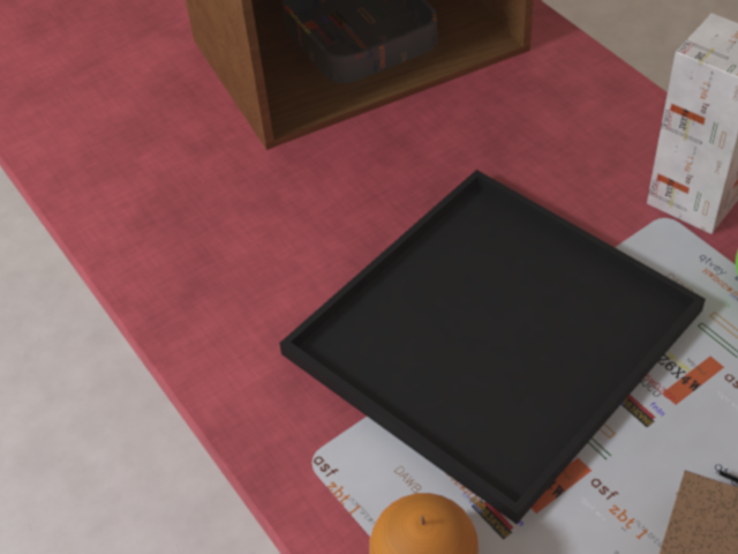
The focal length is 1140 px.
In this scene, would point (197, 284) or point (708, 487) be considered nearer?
point (708, 487)

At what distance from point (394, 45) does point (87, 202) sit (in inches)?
14.67

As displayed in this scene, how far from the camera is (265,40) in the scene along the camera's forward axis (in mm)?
1320

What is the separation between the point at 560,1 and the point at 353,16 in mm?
1330

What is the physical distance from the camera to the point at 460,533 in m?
0.838

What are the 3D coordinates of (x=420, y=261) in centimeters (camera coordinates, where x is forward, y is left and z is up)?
(109.7, -4.9, 1.5)

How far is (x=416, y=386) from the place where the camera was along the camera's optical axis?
3.294 feet

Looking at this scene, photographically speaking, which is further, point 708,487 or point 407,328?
point 407,328

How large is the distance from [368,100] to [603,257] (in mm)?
325

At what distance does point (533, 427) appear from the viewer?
0.969 metres

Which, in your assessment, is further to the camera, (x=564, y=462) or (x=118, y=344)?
(x=118, y=344)

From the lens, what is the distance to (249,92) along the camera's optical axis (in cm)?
118.4

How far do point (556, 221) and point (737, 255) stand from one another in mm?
173

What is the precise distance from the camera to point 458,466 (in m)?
0.932

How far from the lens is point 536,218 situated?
3.680ft

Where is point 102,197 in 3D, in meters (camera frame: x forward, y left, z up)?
(1.182, 0.274, 0.081)

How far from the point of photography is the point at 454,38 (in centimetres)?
130.5
